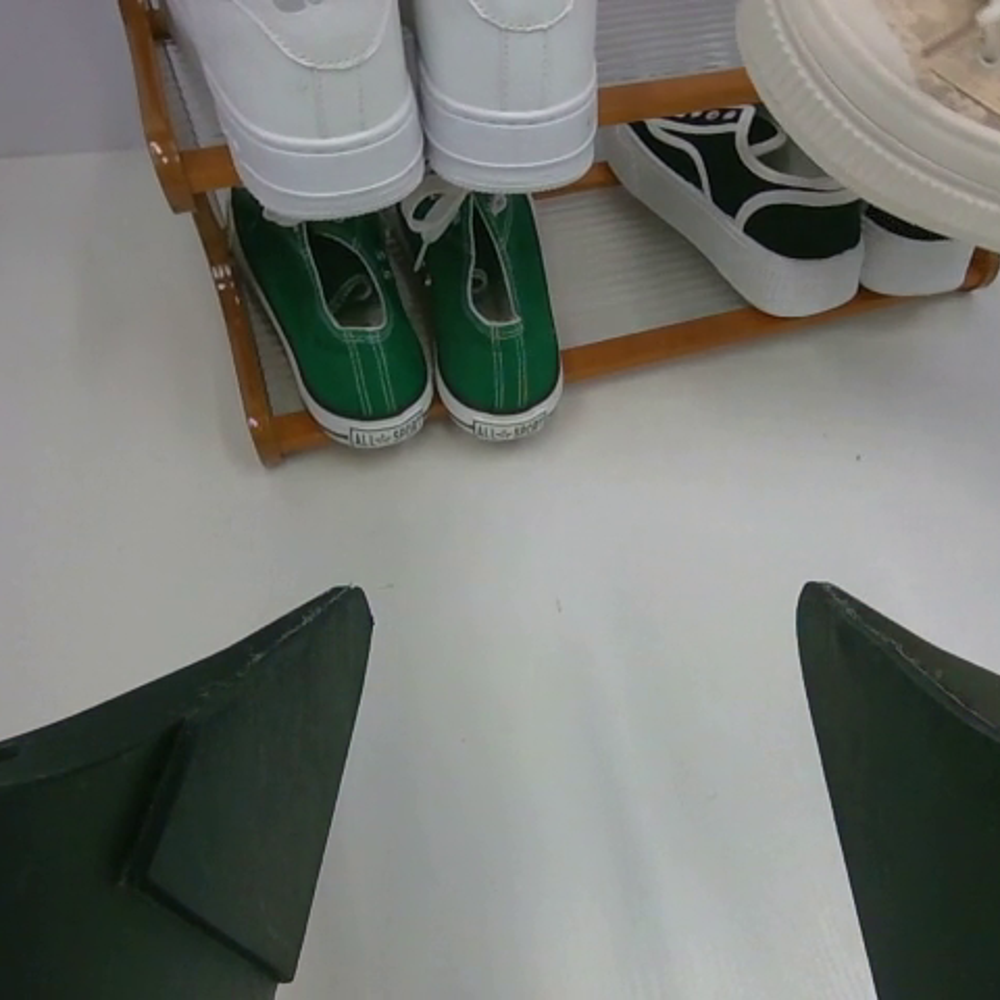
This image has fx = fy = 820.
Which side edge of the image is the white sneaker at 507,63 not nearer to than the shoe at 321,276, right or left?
left
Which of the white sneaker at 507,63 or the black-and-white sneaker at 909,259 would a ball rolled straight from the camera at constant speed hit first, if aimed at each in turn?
the white sneaker
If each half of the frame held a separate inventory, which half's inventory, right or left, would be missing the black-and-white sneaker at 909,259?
left
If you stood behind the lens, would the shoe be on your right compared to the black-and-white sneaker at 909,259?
no
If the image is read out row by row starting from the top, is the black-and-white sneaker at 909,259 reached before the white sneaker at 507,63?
no
